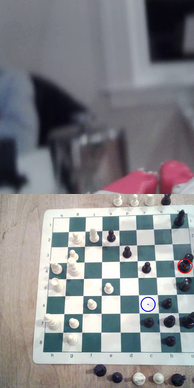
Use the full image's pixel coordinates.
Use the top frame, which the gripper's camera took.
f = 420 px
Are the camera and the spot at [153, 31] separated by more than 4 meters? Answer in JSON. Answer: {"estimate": false}
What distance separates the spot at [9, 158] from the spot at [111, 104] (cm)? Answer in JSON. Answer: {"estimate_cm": 111.8}
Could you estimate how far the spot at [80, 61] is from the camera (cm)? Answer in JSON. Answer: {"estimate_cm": 207.2}
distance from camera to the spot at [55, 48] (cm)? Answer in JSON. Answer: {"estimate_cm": 208.2}
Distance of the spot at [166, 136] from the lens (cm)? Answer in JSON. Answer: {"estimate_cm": 196.3}
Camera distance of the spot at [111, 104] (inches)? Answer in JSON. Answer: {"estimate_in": 78.7}
